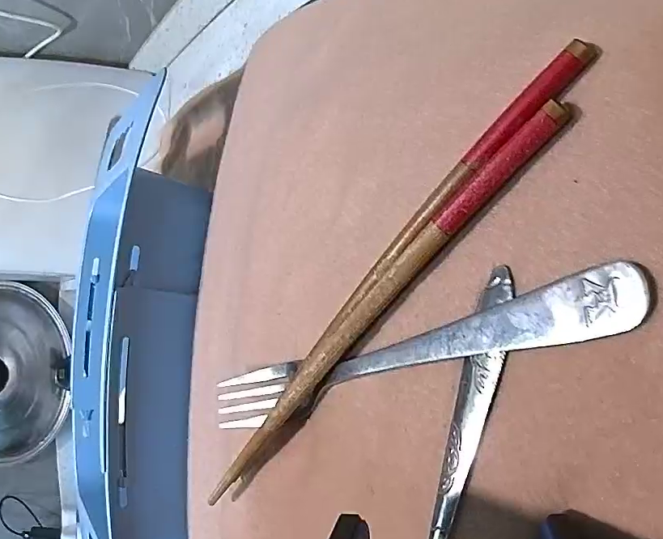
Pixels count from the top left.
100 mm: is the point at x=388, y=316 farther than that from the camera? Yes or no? Yes.
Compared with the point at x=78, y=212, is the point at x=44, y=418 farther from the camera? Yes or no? Yes.
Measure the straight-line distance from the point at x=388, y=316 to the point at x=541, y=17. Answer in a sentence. Measured in 3D, the distance from the point at x=388, y=316 to the point at x=541, y=17 is 107 mm.
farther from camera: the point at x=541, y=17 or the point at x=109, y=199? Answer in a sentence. Of the point at x=541, y=17 and the point at x=109, y=199, the one farther from the camera is the point at x=109, y=199.
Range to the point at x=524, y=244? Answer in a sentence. Seen from the camera, the point at x=524, y=244 lies at a depth of 121 mm.
